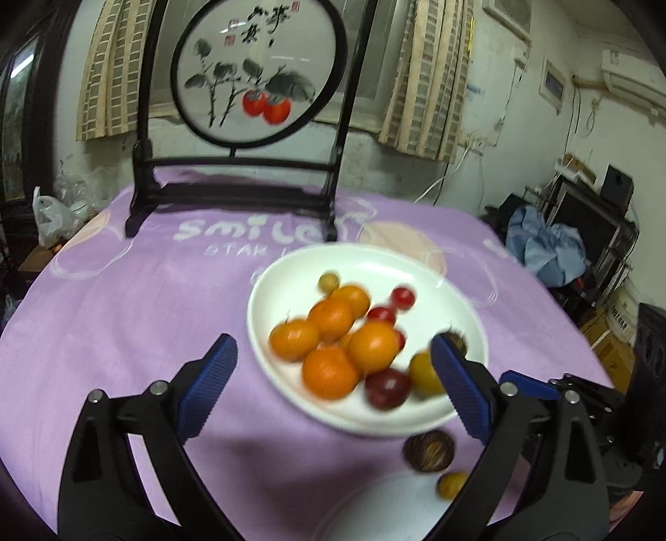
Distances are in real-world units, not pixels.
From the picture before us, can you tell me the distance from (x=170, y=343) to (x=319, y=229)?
0.946 ft

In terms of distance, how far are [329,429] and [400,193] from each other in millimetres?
1072

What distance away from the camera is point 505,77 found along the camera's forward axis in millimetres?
778

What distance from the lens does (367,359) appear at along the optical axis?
0.554ft

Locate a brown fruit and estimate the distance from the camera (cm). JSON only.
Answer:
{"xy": [429, 452], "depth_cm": 14.5}

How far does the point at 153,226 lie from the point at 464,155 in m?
1.219

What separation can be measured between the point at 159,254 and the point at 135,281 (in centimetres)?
6.1

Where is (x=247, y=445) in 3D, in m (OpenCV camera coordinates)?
(-0.062, 0.132, 0.145)

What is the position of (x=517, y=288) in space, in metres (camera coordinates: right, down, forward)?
(0.335, 0.044, 0.377)

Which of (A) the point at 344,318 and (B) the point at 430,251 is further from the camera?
(B) the point at 430,251

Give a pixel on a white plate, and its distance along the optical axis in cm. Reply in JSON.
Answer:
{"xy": [291, 287], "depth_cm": 28.0}

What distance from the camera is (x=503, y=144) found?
0.987 meters

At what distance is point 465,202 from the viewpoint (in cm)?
115.6

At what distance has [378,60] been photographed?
0.792 m

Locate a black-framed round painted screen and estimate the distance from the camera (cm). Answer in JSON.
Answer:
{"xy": [258, 71], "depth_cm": 27.3}

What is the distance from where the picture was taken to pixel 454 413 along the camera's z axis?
0.519 feet

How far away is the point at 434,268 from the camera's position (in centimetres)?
37.8

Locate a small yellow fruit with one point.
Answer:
(452,485)

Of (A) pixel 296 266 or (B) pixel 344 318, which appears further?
(A) pixel 296 266

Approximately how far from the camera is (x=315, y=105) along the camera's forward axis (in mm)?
292
